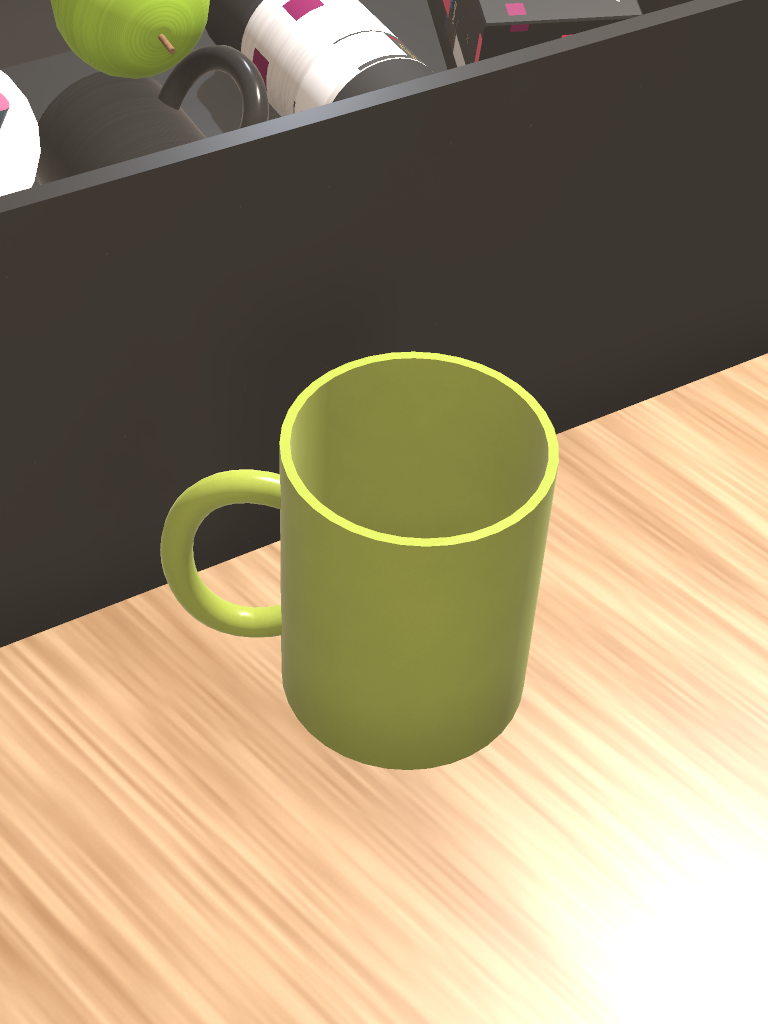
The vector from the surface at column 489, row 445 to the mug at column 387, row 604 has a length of 8 cm.
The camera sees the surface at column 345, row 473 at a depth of 55 cm.
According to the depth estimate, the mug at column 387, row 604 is 49 cm from the camera.
